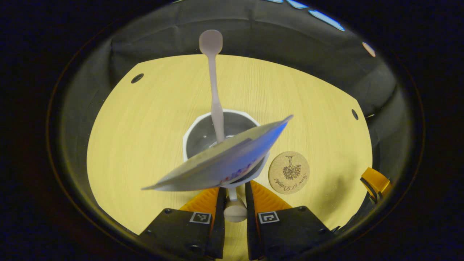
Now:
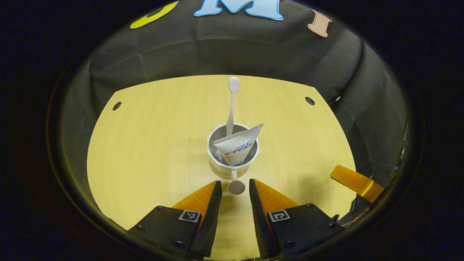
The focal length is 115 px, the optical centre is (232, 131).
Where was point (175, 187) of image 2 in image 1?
hidden
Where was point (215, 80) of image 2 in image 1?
[267, 67]
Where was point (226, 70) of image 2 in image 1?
[277, 59]
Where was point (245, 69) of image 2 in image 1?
[298, 63]
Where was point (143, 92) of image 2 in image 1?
[172, 66]
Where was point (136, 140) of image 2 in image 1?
[153, 127]
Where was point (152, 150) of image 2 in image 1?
[174, 146]
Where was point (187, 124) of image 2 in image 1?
hidden
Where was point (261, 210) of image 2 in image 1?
on the gripper
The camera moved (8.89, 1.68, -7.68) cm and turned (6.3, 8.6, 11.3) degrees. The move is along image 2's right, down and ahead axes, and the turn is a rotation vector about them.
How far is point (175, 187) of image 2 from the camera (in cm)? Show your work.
Match in image 1: hidden, so can't triangulate
Depth by eye ~ 21.0 cm
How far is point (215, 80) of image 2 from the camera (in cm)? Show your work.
Match in image 1: (267, 67)
Lens distortion: too large to triangulate
Depth by eye ~ 41.6 cm
